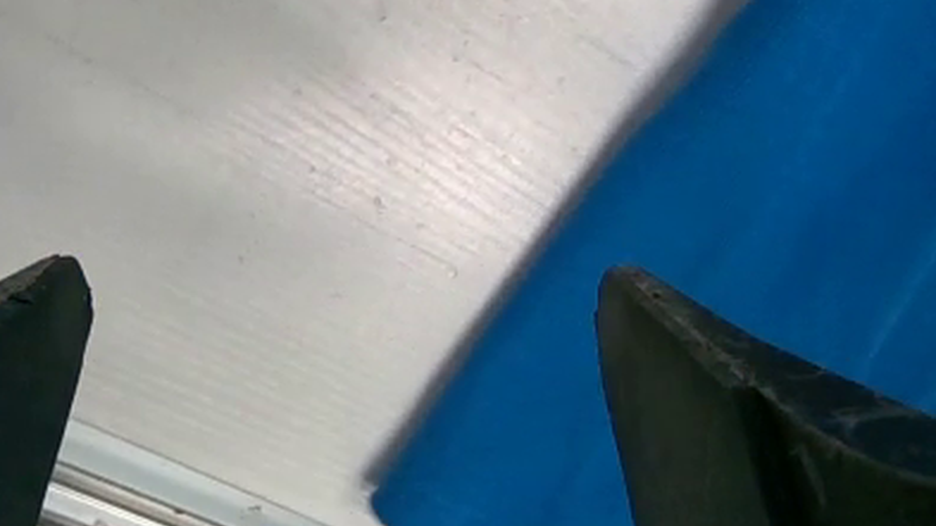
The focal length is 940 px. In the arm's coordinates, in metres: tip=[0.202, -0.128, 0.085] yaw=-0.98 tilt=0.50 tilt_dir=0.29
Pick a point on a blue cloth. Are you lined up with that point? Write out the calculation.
Blue cloth: at (894, 177)
Going straight down, the gripper lands at: (299, 126)
Gap right in the picture ≈ 0.148 m
Gap up in the picture ≈ -0.018 m
Picture right, in the arm's axes = (cos(yaw), sin(yaw)) = (cos(-0.98), sin(-0.98)) = (0.557, -0.830)
Picture up, in the arm's axes = (-sin(yaw), cos(yaw)) = (0.830, 0.557)
Move = gap right × picture right + gap up × picture up = 0.148 × (0.557, -0.830) + (-0.018) × (0.830, 0.557) = (0.067, -0.133) m
Goal = tip + move = (0.202, -0.128) + (0.067, -0.133) = (0.269, -0.261) m
Length of the move = √(0.067² + (-0.133)²) = 0.149 m
Lined up (within 0.02 m)? 0.149 ≥ 0.02, so no
